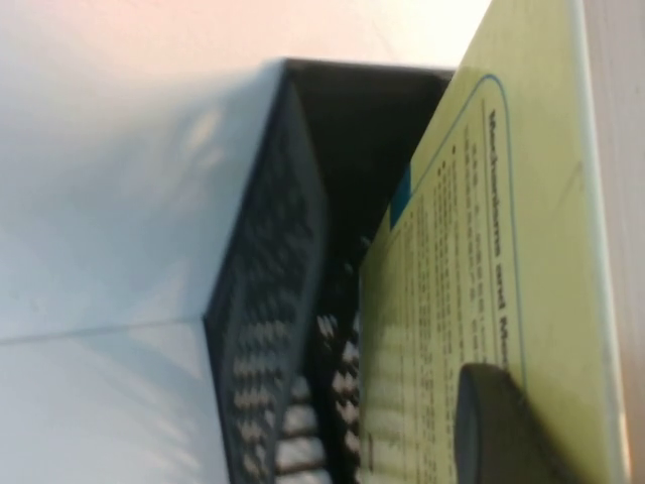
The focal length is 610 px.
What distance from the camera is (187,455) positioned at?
46.2 cm

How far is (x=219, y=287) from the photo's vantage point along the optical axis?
47.9cm

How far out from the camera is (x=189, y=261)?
0.450 metres

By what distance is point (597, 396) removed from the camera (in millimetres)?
75

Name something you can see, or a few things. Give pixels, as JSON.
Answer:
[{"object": "book stand", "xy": [271, 332]}]

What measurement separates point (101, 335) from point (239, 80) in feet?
0.900

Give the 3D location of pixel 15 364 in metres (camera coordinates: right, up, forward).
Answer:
(-0.225, -0.085, 0.457)

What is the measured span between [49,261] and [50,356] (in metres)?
0.112

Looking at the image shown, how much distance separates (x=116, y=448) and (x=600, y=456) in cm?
43.3

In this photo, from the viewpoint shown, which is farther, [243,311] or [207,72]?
[243,311]

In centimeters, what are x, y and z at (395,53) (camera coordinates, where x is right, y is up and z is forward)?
(4.0, 10.3, 32.1)

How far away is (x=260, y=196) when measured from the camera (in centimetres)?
37.8

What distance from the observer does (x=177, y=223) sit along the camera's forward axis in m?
0.404

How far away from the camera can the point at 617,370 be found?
7.3 centimetres

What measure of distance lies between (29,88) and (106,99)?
0.034 metres

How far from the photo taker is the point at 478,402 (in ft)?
0.308

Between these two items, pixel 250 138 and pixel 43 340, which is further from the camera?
pixel 43 340
